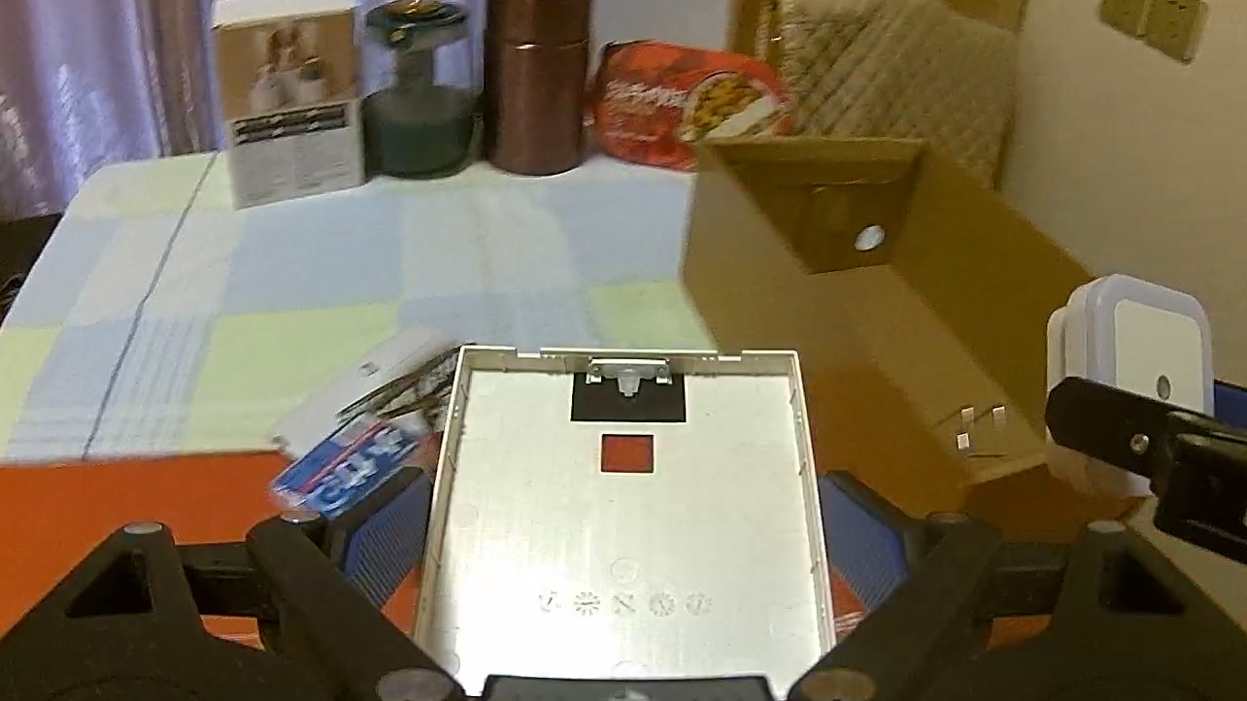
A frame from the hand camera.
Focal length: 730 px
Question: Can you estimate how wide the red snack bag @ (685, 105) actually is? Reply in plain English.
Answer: Side to side, the width of the red snack bag @ (685, 105) is about 5.1 inches.

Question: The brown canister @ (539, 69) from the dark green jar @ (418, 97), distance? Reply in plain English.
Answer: The real-world distance between the brown canister @ (539, 69) and the dark green jar @ (418, 97) is approximately 4.8 inches.

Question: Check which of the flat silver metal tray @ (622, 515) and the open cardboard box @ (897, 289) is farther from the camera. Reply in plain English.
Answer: Given the flat silver metal tray @ (622, 515) and the open cardboard box @ (897, 289), the farther one from the lens is the open cardboard box.

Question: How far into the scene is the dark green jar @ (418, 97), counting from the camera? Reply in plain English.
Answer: The dark green jar @ (418, 97) sits 26.1 inches from the camera.

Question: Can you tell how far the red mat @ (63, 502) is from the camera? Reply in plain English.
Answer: Relative to the camera, the red mat @ (63, 502) sits at a depth of 13.5 inches.

